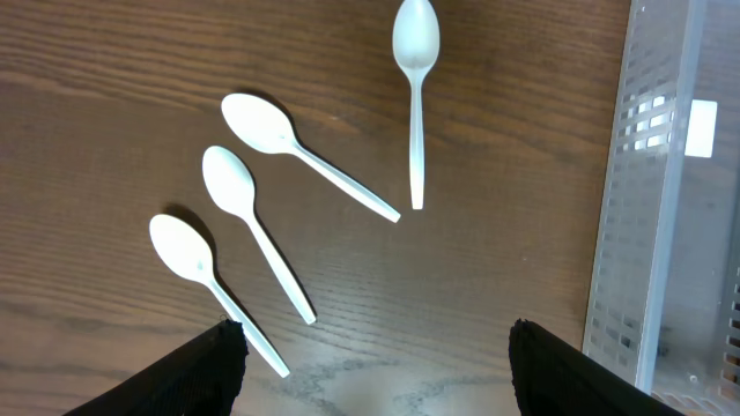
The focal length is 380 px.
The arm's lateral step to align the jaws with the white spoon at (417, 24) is 3.5 cm to the right.
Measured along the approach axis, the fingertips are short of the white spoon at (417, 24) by 25.6 cm.
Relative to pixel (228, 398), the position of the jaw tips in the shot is higher.
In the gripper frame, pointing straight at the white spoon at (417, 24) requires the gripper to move up.
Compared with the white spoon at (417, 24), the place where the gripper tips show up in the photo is lower.
